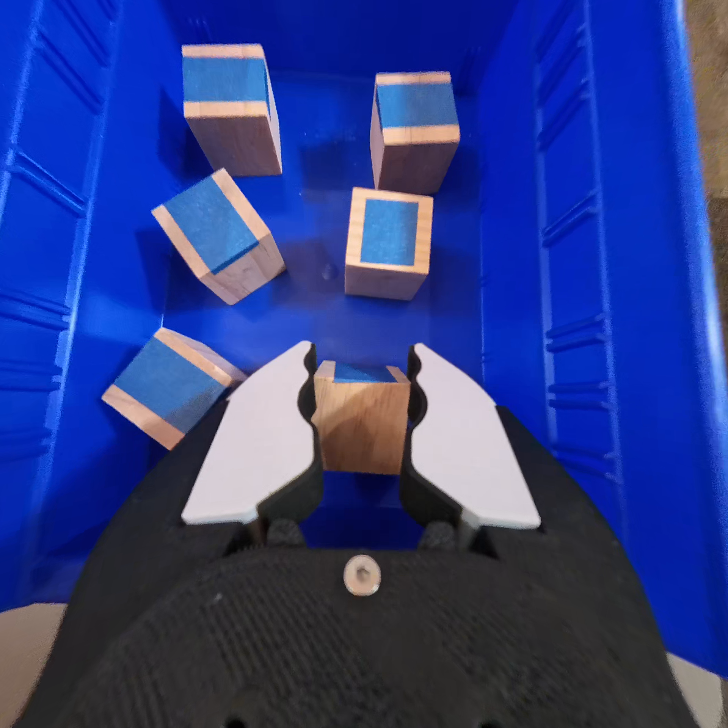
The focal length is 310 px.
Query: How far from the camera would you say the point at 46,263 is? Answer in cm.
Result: 11.1
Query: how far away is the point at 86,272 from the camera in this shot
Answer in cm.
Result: 12.4
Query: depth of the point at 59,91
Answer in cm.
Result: 11.3
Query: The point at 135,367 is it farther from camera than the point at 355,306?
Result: no
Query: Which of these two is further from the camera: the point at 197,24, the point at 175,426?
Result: point at 197,24
